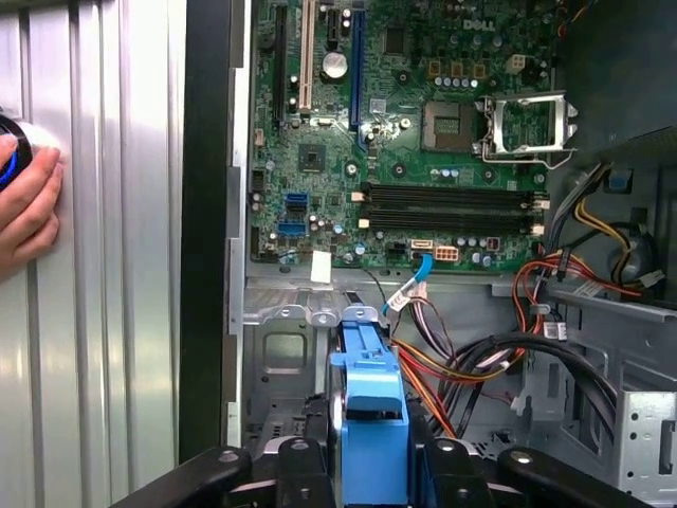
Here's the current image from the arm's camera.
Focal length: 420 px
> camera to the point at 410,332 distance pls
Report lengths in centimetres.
35.6 cm, roughly.
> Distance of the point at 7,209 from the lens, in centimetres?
31.4 cm, roughly.
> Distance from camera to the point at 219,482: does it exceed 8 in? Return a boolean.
False
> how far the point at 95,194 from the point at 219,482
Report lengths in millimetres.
328 mm or so.
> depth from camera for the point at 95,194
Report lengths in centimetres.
It's 35.1 cm away.
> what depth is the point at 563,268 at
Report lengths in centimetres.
Its depth is about 31.5 cm.
